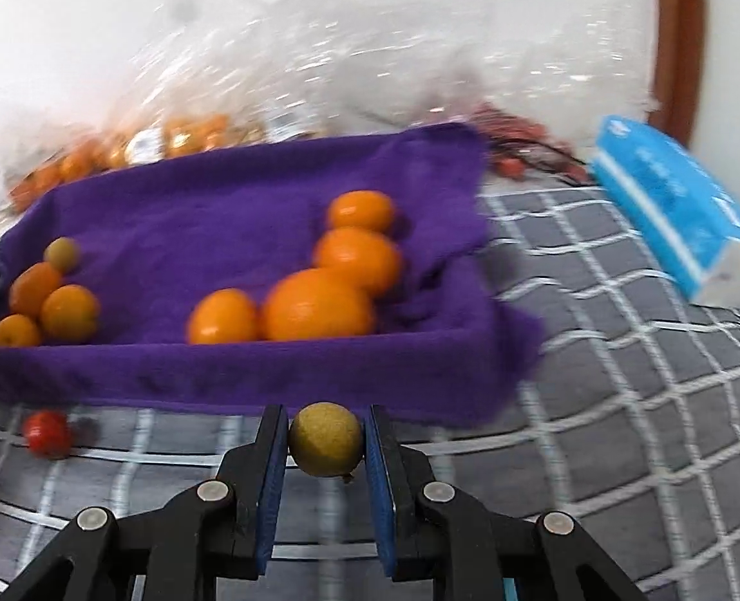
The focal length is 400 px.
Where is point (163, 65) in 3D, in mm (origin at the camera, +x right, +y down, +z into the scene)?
(-212, -257, 327)

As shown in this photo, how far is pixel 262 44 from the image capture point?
0.332 m

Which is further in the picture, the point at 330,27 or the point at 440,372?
the point at 330,27

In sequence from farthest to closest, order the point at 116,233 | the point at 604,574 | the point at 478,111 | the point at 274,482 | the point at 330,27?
1. the point at 478,111
2. the point at 330,27
3. the point at 116,233
4. the point at 274,482
5. the point at 604,574

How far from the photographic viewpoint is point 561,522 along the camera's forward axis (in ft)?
0.217

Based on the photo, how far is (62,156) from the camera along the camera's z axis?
35.0 cm

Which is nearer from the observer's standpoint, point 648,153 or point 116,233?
point 648,153

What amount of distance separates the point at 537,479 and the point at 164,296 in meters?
0.208

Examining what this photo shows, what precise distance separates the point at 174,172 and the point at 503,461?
30.6 centimetres

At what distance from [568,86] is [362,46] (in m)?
0.219

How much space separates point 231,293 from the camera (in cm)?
16.6

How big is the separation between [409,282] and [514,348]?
0.195ft

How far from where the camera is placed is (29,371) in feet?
0.444

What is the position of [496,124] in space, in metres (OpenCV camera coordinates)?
(0.119, -0.161, 0.327)

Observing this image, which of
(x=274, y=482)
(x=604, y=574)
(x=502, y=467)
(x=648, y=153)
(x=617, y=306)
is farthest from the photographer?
(x=648, y=153)

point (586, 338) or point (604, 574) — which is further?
point (586, 338)

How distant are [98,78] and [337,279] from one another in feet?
1.614

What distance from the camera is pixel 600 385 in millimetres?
149

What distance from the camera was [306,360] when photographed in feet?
0.451

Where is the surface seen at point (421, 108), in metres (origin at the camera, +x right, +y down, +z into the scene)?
(0.048, -0.166, 0.314)

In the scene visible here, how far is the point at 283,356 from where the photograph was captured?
137 millimetres

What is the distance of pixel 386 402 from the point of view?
148mm

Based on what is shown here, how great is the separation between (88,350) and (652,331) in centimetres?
27.0
